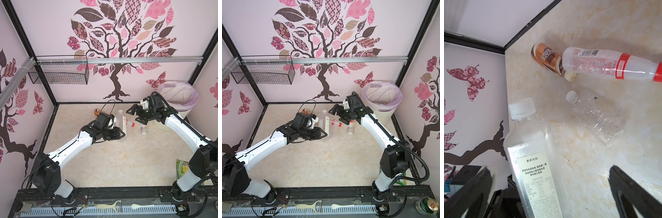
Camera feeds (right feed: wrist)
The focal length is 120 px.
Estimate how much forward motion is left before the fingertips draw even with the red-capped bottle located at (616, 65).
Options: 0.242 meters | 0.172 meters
0.172 meters
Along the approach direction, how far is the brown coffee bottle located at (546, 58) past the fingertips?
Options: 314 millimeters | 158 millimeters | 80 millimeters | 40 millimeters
314 millimeters
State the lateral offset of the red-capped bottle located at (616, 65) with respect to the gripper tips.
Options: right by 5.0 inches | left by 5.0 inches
right by 5.0 inches
